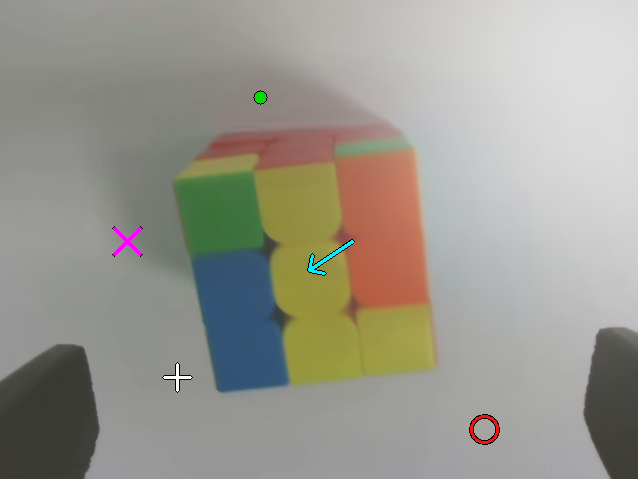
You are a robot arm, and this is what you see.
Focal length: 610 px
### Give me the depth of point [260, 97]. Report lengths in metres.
The picture puts point [260, 97] at a depth of 0.18 m.

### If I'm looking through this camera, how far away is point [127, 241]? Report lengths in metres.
The camera is separated from point [127, 241] by 0.20 m.

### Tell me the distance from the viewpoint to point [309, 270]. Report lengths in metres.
From where the picture was taken, point [309, 270] is about 0.14 m away.

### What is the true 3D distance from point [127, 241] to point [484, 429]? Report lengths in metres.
The Euclidean distance from point [127, 241] to point [484, 429] measures 0.14 m.

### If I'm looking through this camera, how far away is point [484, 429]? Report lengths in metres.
Looking through the camera, point [484, 429] is about 0.22 m away.

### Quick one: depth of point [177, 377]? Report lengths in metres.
Point [177, 377] has a depth from the camera of 0.21 m.

